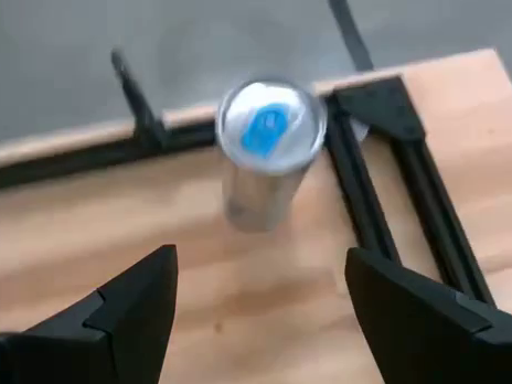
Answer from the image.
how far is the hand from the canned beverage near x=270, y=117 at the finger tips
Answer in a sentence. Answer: The gap between the jaw tips and the canned beverage near x=270, y=117 is about 8.5 centimetres.
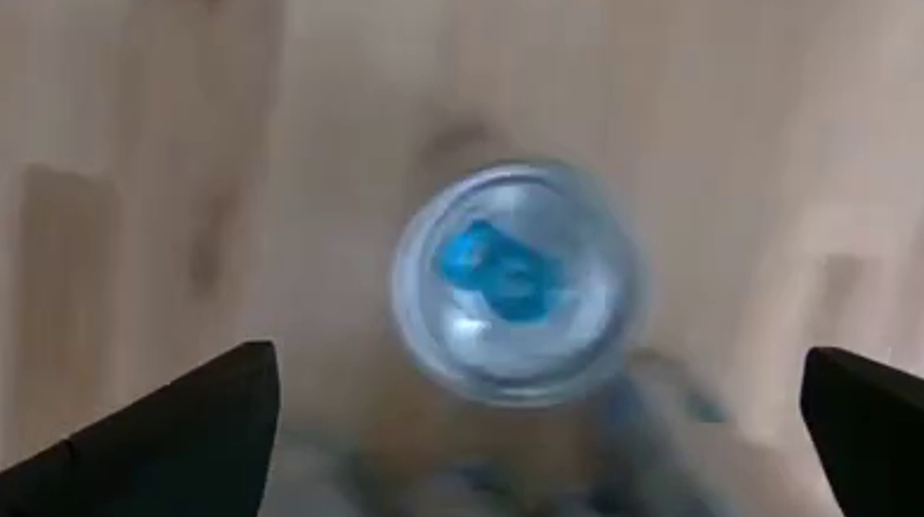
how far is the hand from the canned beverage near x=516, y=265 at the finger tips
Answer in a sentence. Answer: The gap between the jaw tips and the canned beverage near x=516, y=265 is about 5.7 centimetres.
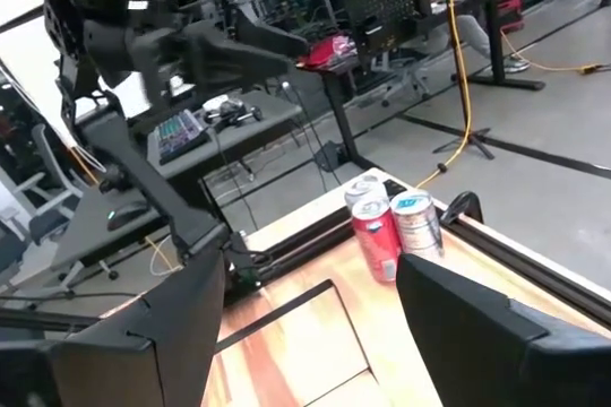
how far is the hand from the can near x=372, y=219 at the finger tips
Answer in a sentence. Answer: The gap between the jaw tips and the can near x=372, y=219 is about 40.2 centimetres.
